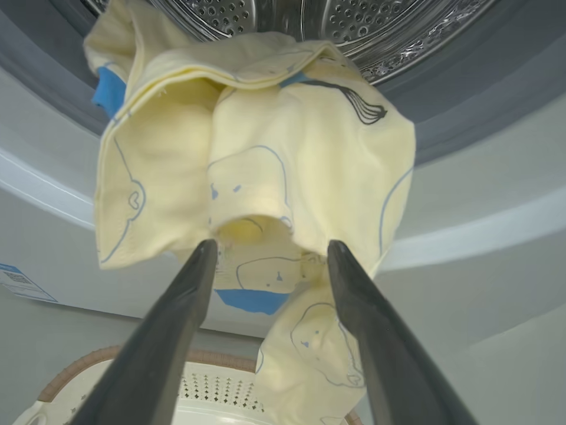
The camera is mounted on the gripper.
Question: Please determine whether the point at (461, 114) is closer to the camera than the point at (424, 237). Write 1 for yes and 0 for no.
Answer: 1

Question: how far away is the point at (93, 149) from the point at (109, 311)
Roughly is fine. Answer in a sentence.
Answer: Going straight from the point at (109, 311) to the point at (93, 149) covers 30 cm.

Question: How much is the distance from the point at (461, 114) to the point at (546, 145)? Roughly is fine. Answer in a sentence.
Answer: The point at (461, 114) and the point at (546, 145) are 5 cm apart.

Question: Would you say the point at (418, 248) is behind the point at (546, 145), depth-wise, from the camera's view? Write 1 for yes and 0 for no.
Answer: 1

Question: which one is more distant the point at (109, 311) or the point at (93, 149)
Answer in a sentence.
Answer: Checking the point at (109, 311) against the point at (93, 149), the farther from the camera turns out to be the point at (109, 311).

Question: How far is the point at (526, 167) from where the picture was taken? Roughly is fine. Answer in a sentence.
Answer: Measured from the camera, the point at (526, 167) is 17 cm away.

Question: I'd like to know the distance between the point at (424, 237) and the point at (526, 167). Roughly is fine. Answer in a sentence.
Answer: Measured point to point, the point at (424, 237) and the point at (526, 167) are 7 cm apart.

